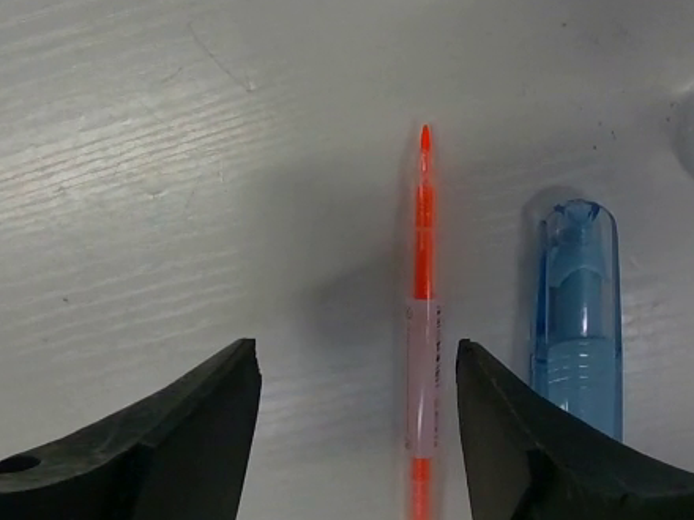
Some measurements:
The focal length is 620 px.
Question: Q: distance between the spot at pixel column 106, row 248 and the spot at pixel column 29, row 164?
A. 2.0 inches
B. 1.1 inches
Answer: B

Question: depth of the spot at pixel column 467, row 84
A. 13.3 inches
B. 6.3 inches
Answer: B

Question: Give me the direct distance from the spot at pixel column 294, row 243 to the spot at pixel column 215, row 122.
A. 2.2 inches
B. 3.2 inches
C. 1.5 inches
Answer: C

Question: how far the spot at pixel column 84, row 342 from the spot at pixel column 499, row 287
A. 3.1 inches
B. 4.6 inches
Answer: B

Question: Guess how far the spot at pixel column 29, row 164 is from the lens.
A. 11.0 inches
B. 6.5 inches
Answer: B

Question: the depth at the spot at pixel column 294, row 243?
A. 9.8 inches
B. 6.7 inches
Answer: B

